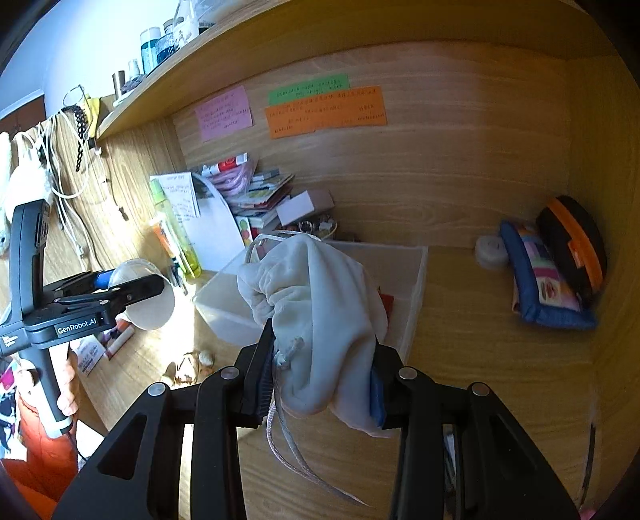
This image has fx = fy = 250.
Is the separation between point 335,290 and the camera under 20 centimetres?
Yes
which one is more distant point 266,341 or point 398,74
Out of point 266,341 and point 398,74, the one further from the camera is point 398,74.
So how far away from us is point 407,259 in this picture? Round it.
Point 407,259 lies at roughly 29 centimetres from the camera.
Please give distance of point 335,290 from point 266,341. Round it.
Measured in 3D, the distance from point 335,290 to point 266,341 is 3 centimetres.
